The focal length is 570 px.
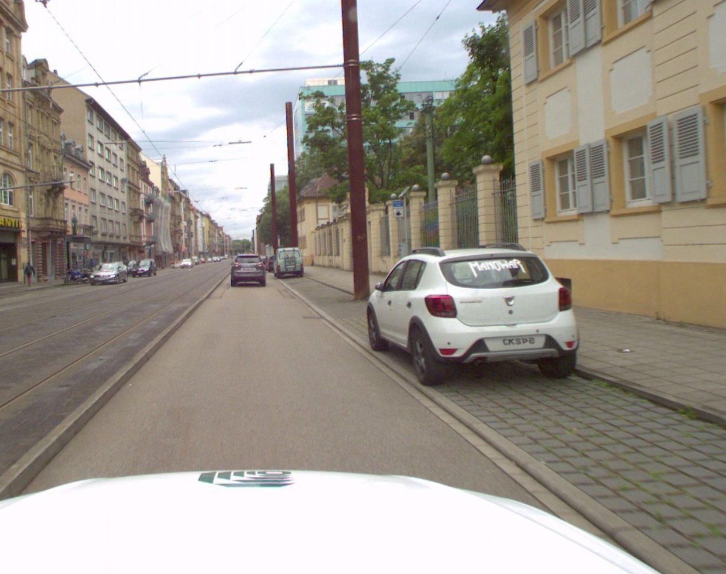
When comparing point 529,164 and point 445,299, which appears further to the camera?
point 529,164

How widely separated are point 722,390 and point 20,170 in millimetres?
42295

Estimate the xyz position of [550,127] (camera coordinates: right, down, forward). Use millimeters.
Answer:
(3922, -3528, 13692)

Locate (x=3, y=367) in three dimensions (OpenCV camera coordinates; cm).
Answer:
(-487, 110, 686)

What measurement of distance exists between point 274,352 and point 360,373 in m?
2.00

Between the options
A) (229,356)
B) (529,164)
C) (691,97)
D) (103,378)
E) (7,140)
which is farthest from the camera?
(7,140)

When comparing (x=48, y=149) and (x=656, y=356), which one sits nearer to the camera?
(x=656, y=356)

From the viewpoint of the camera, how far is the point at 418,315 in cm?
696

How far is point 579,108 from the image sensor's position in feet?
41.4

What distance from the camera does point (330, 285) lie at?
26561mm

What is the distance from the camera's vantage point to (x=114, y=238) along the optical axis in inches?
2567

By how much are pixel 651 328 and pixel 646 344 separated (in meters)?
1.29

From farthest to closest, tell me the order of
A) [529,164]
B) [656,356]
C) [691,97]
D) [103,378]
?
[529,164] → [691,97] → [656,356] → [103,378]

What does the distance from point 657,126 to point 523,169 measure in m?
4.86

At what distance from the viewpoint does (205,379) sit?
6.93 metres

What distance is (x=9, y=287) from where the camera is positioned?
32607 millimetres

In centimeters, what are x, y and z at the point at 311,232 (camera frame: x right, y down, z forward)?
(-640, -600, 6364)

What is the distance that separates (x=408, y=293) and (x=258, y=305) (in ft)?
36.7

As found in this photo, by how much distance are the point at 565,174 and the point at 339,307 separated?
6.83m

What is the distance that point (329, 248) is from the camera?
52.6m

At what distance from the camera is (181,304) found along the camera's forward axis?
16.6m

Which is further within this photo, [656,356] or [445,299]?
[656,356]

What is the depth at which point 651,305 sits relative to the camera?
11.0 metres
